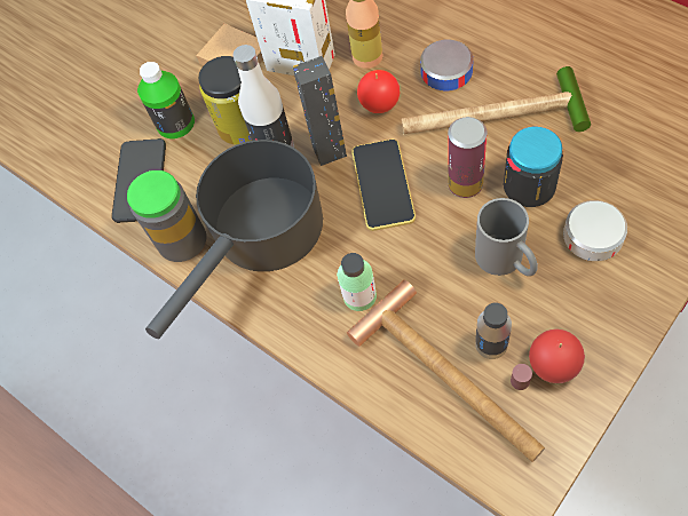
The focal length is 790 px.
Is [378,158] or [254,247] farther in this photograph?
[378,158]

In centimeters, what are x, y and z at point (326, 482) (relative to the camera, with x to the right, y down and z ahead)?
(-4.2, 55.0, 192.9)

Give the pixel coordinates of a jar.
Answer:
[223,98]

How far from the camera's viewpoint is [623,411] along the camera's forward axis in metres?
1.923

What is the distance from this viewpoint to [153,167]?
1.261 metres

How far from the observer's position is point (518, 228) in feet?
3.594

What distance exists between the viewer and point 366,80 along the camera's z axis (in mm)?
1229

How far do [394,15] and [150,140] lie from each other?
467 millimetres

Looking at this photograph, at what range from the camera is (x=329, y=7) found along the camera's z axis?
139.4 cm

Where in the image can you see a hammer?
[441,366]

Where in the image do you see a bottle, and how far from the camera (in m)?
(363, 26), 1.236 m

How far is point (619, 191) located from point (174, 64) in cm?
76.8

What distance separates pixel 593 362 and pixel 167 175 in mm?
627

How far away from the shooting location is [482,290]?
3.623ft

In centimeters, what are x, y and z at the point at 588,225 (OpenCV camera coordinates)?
(34.4, -4.5, 109.3)

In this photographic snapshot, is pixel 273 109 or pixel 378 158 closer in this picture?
pixel 273 109

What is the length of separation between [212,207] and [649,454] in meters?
1.281

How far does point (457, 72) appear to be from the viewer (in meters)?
1.248

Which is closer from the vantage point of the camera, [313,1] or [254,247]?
[254,247]

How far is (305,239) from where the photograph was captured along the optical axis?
3.707 feet
